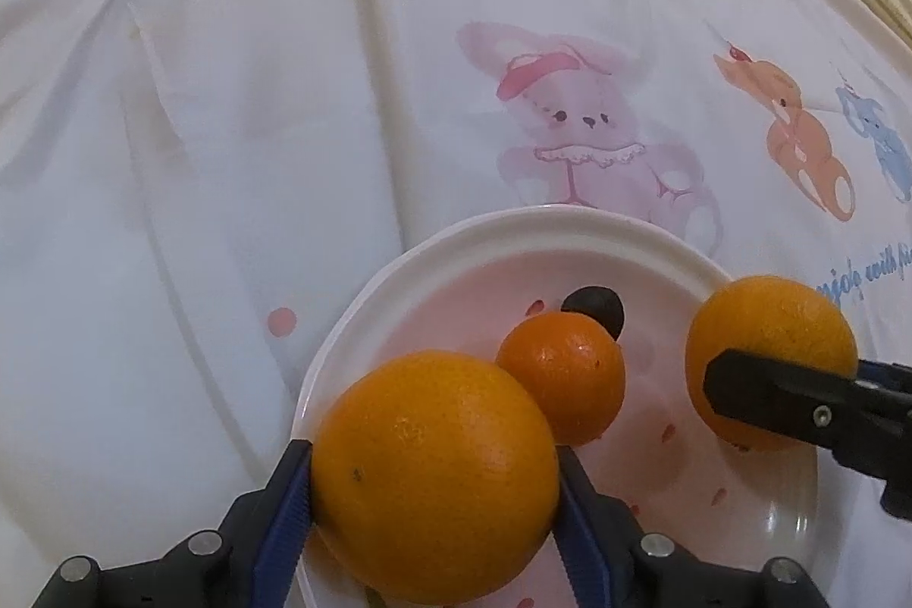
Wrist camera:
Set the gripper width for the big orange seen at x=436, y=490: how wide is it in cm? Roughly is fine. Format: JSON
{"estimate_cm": 6}
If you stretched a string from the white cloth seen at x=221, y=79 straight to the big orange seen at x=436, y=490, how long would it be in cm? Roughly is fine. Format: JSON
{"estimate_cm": 19}
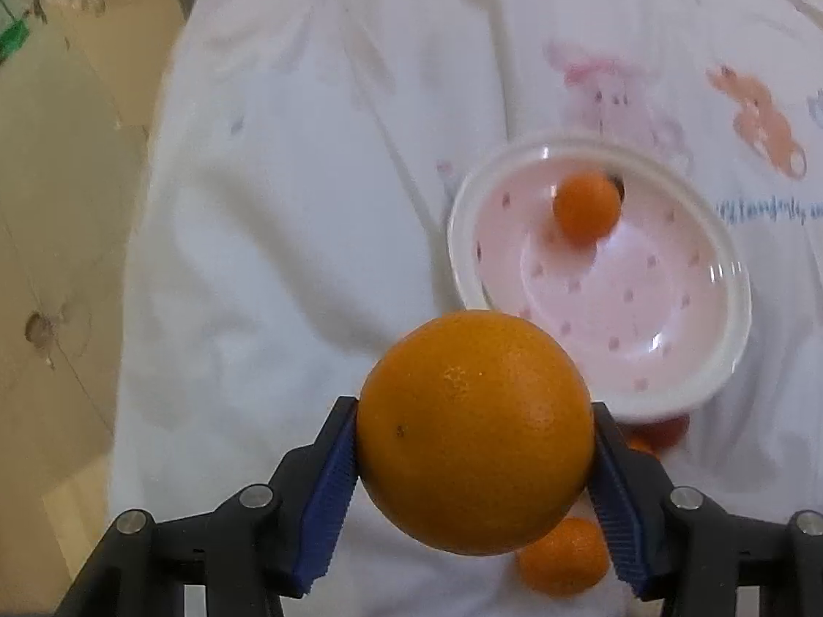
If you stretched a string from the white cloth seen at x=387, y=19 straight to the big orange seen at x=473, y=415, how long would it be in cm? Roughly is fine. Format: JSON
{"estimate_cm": 35}
